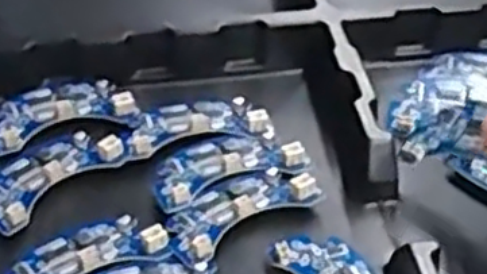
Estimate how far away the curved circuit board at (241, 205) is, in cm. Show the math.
Edge pixels: (174, 249), (310, 172)
Actual span: about 6.1 cm
Span in the image = sqrt((310 - 174)^2 + (249 - 172)^2) = 156 px
Focal length: about 860 px
Depth = focal length * actual span / span in the image = 860 * 6.1 / 156 = 33.6 cm
